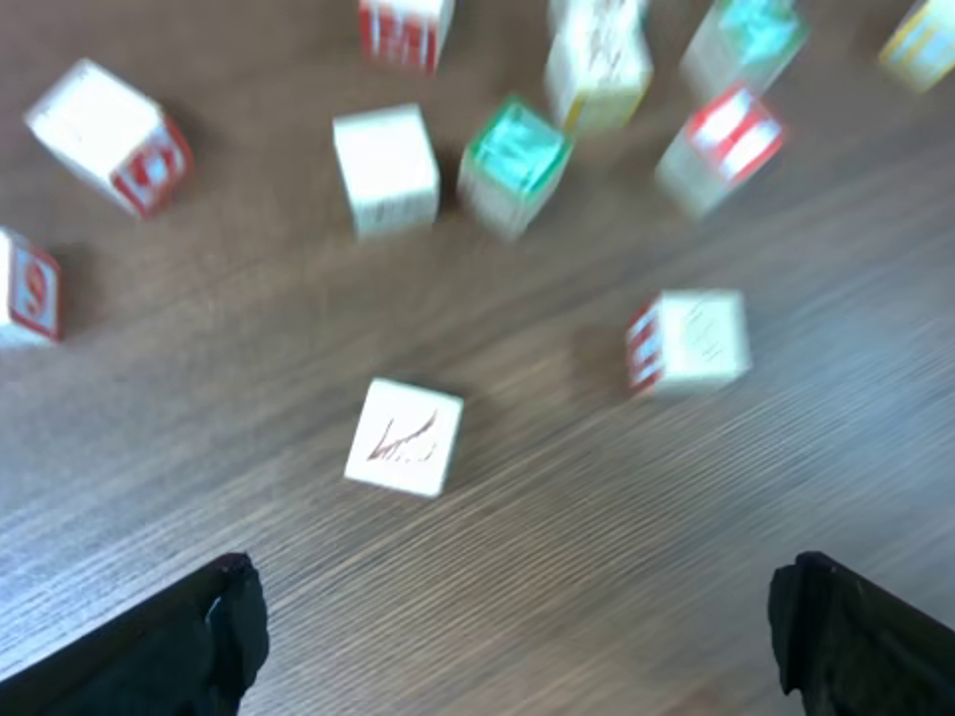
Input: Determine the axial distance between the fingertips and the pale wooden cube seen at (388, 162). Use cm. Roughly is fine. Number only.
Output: 16
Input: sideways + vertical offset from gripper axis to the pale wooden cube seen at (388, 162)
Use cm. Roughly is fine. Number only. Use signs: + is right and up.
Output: [-5, 4]
